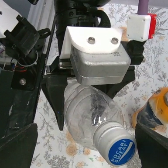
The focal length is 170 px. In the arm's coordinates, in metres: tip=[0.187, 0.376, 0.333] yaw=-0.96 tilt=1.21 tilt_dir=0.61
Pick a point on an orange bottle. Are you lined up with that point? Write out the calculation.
Orange bottle: pixel (163, 108)
Where the gripper would land if it went straight down: (86, 132)
Offset right in the picture ~ 0.132 m
Offset up in the picture ~ 0.061 m
Picture right, in the arm's axes = (cos(yaw), sin(yaw)) = (cos(-0.96), sin(-0.96)) = (0.574, -0.819)
Picture up, in the arm's axes = (-sin(yaw), cos(yaw)) = (0.819, 0.574)
Move = offset right * picture right + offset up * picture up = 0.132 * (0.574, -0.819) + 0.061 * (0.819, 0.574) = (0.126, -0.073) m
New position = tip + move = (0.187, 0.376) + (0.126, -0.073) = (0.313, 0.303) m
Distance to move = sqrt(0.126**2 + (-0.073)**2) = 0.146 m
Lined up (within 0.02 m)? 0.146 >= 0.02, so no
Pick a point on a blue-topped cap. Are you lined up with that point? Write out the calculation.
Blue-topped cap: pixel (115, 146)
Where the gripper would land if it went straight down: (86, 132)
Offset right in the picture ~ 0.022 m
Offset up in the picture ~ -0.017 m
Picture right, in the arm's axes = (cos(yaw), sin(yaw)) = (cos(-0.96), sin(-0.96)) = (0.574, -0.819)
Picture up, in the arm's axes = (-sin(yaw), cos(yaw)) = (0.819, 0.574)
Move = offset right * picture right + offset up * picture up = 0.022 * (0.574, -0.819) + (-0.017) * (0.819, 0.574) = (-0.001, -0.028) m
New position = tip + move = (0.187, 0.376) + (-0.001, -0.028) = (0.186, 0.348) m
Distance to move = sqrt((-0.001)**2 + (-0.028)**2) = 0.028 m
Lined up (within 0.02 m)? 0.028 >= 0.02, so no
